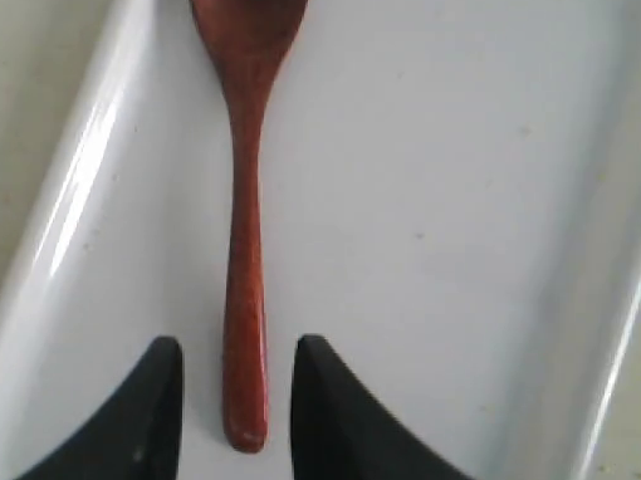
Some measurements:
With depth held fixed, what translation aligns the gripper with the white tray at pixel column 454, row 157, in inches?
3.0 inches right, 0.6 inches up
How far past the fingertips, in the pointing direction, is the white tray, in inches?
roughly 4.3 inches
